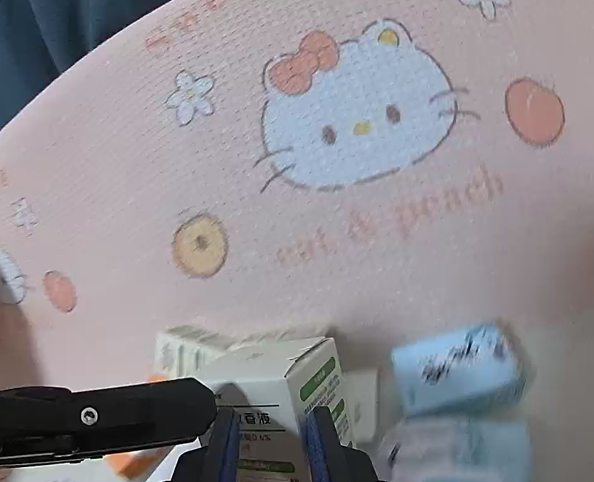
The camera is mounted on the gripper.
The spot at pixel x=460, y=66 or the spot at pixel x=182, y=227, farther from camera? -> the spot at pixel x=182, y=227
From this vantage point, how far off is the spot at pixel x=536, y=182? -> ~304 millimetres
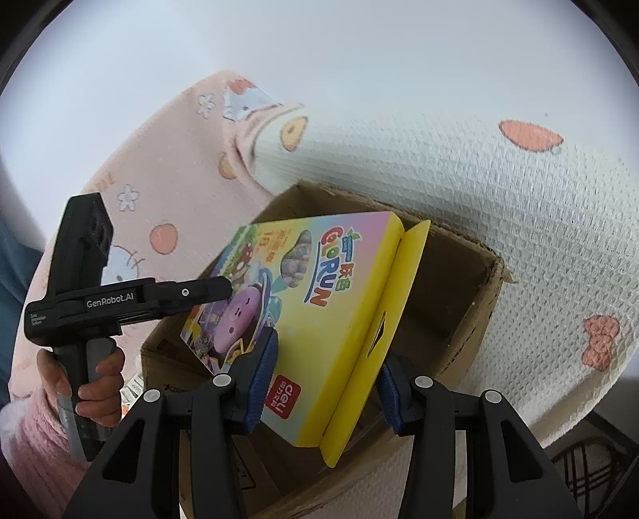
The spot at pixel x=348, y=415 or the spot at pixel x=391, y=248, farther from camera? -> the spot at pixel x=391, y=248
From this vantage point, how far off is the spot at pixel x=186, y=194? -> ~420 millimetres
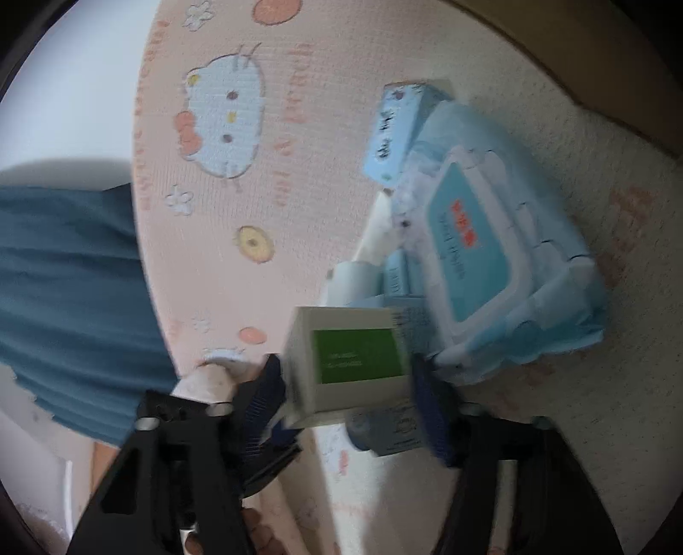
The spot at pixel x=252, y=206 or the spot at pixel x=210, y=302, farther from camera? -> the spot at pixel x=210, y=302
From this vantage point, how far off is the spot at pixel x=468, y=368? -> ~102 millimetres
